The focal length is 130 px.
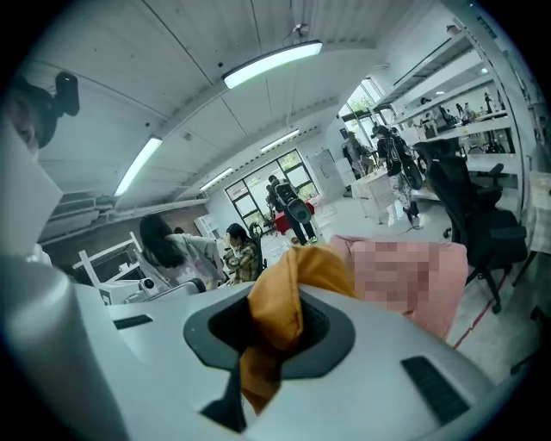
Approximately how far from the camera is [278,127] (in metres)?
2.889

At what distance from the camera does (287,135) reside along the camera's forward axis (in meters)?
3.147

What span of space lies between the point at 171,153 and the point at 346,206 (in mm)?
4311

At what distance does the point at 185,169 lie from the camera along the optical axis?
8.784 ft

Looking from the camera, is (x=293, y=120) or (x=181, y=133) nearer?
(x=181, y=133)

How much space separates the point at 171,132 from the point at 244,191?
3.706 meters

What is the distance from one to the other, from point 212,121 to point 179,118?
69.2 centimetres

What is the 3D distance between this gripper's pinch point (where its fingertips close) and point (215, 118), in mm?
2573

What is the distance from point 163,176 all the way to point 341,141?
230.53 inches

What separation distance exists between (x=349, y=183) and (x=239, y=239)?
4.576 meters

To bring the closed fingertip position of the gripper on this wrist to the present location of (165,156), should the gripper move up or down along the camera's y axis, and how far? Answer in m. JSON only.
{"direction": "up", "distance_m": 1.181}

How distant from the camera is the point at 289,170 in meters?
4.788

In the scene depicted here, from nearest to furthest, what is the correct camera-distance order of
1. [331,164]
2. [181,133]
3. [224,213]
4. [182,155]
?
1. [181,133]
2. [182,155]
3. [331,164]
4. [224,213]

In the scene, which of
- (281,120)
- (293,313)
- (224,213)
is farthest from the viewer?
(224,213)

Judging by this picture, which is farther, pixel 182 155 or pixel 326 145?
pixel 326 145

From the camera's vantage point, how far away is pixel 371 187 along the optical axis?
5.670 feet

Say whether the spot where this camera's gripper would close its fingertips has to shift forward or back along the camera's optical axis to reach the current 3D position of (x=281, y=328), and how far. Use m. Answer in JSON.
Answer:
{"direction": "back", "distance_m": 0.031}

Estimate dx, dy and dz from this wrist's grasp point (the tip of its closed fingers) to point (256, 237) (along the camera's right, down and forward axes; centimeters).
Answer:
(-19.1, 15.1, 123.2)

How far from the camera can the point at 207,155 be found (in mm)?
2730

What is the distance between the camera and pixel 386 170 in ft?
5.660

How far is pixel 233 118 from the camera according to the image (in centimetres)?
198.6

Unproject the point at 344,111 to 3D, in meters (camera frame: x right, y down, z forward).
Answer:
(2.941, -4.545, 4.263)

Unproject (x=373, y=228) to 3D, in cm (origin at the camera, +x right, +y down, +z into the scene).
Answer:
(164.1, 18.4, 189.9)

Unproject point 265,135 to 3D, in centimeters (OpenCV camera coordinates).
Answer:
(-25.9, -205.0, 293.2)

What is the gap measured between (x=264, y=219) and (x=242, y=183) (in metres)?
1.668

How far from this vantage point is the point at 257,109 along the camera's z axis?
2066mm

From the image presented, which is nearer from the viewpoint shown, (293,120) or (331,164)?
(293,120)
